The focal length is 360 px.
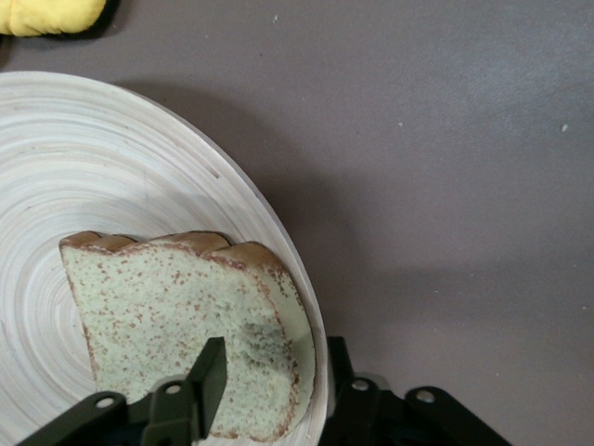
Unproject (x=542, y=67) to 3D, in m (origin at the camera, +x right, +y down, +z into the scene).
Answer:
(0.113, -0.073, 0.165)

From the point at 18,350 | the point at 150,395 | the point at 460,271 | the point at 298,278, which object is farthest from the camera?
the point at 18,350

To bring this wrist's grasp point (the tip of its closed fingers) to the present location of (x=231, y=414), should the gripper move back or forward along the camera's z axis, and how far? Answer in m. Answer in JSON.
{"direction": "forward", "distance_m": 0.020}

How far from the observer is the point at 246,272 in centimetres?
16.2

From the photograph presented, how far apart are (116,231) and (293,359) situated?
0.127m

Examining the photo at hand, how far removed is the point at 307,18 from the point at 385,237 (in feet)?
0.392

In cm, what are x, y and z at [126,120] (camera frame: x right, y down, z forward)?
(-8.3, -5.0, 17.1)

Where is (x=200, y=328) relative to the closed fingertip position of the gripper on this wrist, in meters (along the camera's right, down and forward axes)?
(-0.039, -0.007, 0.017)

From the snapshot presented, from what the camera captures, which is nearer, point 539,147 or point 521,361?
point 539,147

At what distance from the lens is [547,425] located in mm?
198

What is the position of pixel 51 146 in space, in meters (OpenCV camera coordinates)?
(-0.132, -0.042, 0.189)

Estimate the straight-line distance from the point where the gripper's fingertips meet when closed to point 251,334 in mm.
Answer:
15

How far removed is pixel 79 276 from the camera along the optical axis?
0.200 metres

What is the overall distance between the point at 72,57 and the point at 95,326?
157mm

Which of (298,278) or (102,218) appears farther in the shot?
(102,218)

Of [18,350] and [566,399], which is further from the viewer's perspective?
[18,350]

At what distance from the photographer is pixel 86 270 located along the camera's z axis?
0.646ft

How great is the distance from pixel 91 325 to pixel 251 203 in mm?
126

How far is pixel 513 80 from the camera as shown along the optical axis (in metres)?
0.168

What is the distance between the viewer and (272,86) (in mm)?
190

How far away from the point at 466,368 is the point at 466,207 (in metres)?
0.091

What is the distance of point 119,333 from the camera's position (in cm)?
20.2

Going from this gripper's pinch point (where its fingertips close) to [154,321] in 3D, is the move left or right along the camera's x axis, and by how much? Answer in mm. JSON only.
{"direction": "left", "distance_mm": 67}

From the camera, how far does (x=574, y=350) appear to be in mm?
187

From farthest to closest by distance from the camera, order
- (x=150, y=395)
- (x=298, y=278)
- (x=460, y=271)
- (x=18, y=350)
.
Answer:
(x=18, y=350) → (x=460, y=271) → (x=298, y=278) → (x=150, y=395)

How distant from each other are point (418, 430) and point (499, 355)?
12.2cm

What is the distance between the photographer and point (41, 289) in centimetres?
22.9
